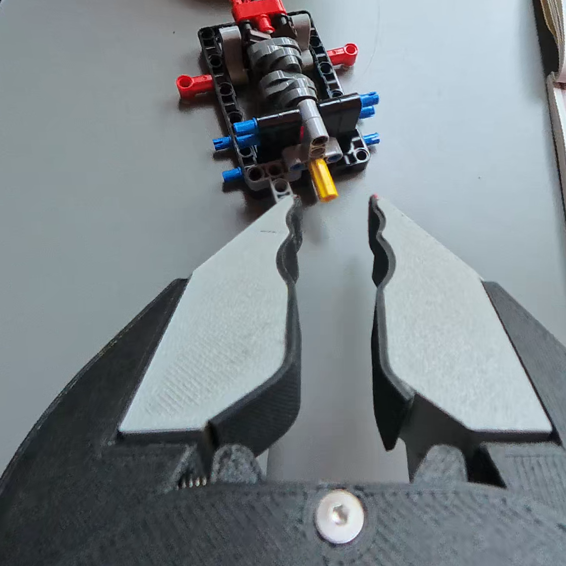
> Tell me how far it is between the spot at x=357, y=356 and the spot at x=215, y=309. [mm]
85mm
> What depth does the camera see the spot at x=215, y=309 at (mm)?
90mm
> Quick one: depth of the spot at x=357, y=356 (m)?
0.159m
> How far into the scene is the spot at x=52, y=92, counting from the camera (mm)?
190mm
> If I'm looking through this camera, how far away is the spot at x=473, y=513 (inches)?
2.0in
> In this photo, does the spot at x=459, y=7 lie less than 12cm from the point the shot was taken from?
no
